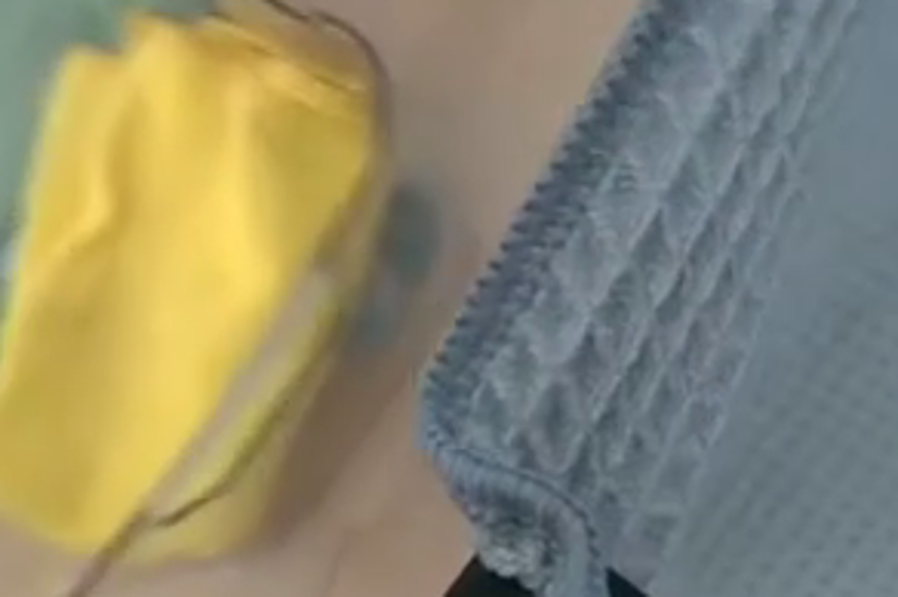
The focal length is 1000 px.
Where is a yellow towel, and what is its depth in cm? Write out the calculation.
Position in the image: (207, 133)
Edge pixels: (86, 552), (245, 31)
Size in the image = sqrt((245 - 86)^2 + (552 - 31)^2) = 545 px
Physical size ≈ 15.4 cm
Distance from the camera = focal length * physical size / size in the image = 1000 * 15.4 / 545 = 28.3 cm
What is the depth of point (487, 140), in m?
0.32
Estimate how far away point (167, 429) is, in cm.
27.5
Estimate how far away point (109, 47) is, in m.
0.29
